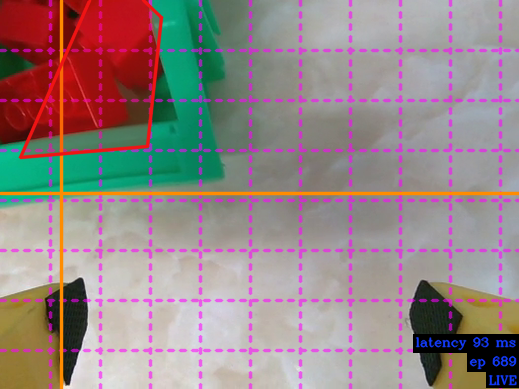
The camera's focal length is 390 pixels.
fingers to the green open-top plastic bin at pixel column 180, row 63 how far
74 mm
